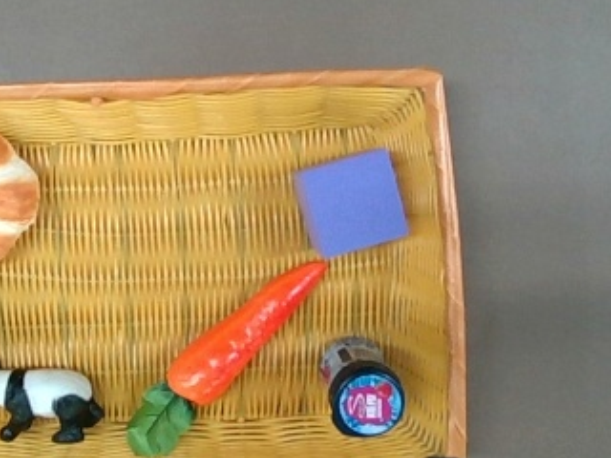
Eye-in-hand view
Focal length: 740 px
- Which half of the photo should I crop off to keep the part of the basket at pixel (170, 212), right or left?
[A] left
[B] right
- B
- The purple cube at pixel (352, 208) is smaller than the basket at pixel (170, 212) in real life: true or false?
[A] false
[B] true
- B
